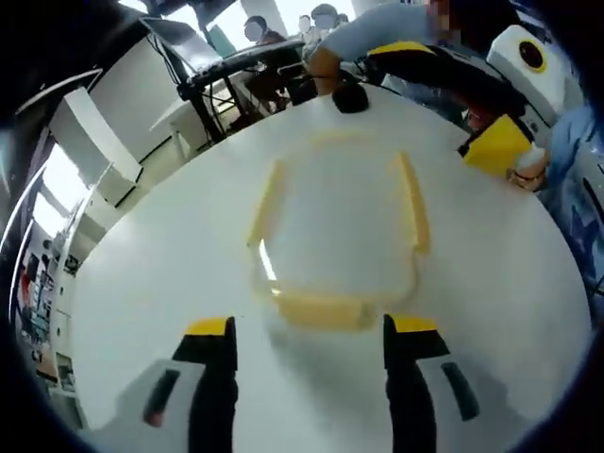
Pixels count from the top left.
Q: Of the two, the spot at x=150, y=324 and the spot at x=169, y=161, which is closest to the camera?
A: Between the spot at x=169, y=161 and the spot at x=150, y=324, the nearer to the camera turns out to be the spot at x=150, y=324.
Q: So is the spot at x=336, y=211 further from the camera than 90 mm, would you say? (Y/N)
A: Y
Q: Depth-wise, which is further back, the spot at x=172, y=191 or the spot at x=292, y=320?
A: Of the spot at x=172, y=191 and the spot at x=292, y=320, the one sitting further away is the spot at x=172, y=191.
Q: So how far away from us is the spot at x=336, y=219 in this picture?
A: In this image, the depth of the spot at x=336, y=219 is roughly 181 mm.
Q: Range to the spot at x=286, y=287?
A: Along the camera's viewing axis, the spot at x=286, y=287 is 157 mm out.
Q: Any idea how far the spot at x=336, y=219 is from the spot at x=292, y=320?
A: The spot at x=336, y=219 and the spot at x=292, y=320 sit about 96 mm from each other.
